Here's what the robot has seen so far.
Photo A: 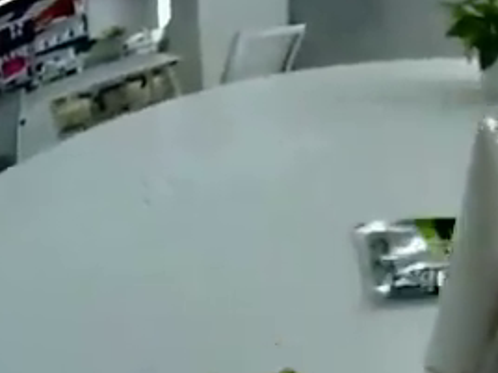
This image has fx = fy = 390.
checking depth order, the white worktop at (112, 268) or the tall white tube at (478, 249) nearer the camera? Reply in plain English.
The tall white tube is the nearer one.

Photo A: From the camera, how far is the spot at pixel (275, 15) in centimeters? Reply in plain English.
266.9 cm, roughly.

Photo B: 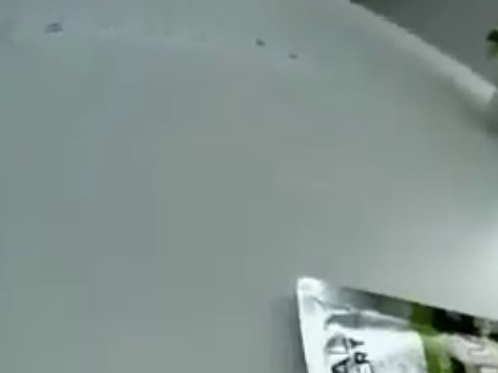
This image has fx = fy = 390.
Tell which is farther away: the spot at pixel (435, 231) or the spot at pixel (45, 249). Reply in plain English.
My answer is the spot at pixel (435, 231).

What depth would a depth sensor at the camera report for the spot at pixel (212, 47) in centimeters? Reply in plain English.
32.6 cm, roughly.

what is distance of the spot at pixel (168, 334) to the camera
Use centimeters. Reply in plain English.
I'd say 12.9 cm.

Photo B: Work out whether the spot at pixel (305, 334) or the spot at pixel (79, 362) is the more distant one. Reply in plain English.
The spot at pixel (305, 334) is farther.

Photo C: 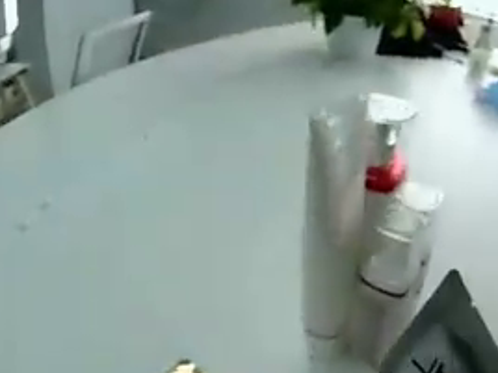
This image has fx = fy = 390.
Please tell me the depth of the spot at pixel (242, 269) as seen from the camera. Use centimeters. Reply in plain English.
Roughly 34.0 cm from the viewpoint.

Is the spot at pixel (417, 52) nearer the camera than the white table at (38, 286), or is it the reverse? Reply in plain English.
The white table at (38, 286).

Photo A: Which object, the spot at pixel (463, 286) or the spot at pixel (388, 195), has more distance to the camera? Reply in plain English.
My answer is the spot at pixel (388, 195).

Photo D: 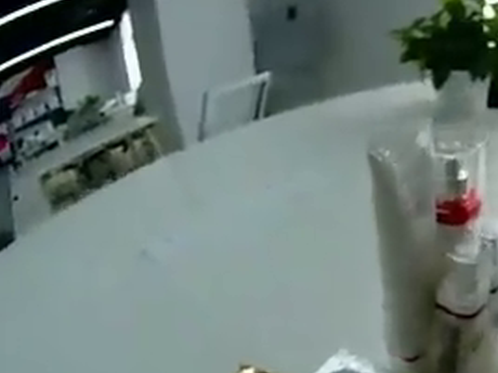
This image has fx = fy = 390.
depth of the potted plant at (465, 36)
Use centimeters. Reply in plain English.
85.8 cm, roughly.

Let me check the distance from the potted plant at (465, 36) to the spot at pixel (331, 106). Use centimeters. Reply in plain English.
roughly 53.3 cm

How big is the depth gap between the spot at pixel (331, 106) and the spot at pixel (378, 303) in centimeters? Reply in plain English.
Around 97.3 cm, I think.

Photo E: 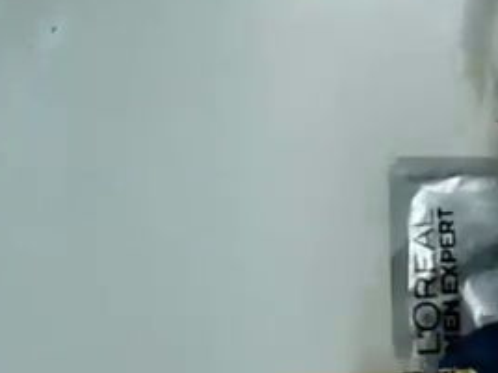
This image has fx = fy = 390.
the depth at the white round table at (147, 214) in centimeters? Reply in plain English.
Looks like 22.2 cm.

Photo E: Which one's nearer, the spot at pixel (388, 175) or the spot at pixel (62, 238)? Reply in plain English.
Should be the spot at pixel (388, 175).

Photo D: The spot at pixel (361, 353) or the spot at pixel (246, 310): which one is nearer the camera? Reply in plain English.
The spot at pixel (361, 353), by the look of it.

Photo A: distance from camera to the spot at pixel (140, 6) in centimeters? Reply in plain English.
Around 504.9 cm.

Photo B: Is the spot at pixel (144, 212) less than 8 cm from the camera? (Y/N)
N.

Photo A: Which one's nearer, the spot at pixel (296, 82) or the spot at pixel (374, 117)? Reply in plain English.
That's the spot at pixel (374, 117).

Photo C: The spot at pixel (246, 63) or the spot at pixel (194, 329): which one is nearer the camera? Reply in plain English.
The spot at pixel (194, 329) is the nearer one.

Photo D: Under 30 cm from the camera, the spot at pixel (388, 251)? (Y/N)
Y.

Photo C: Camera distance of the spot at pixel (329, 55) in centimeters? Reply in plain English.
Approximately 103.7 cm.

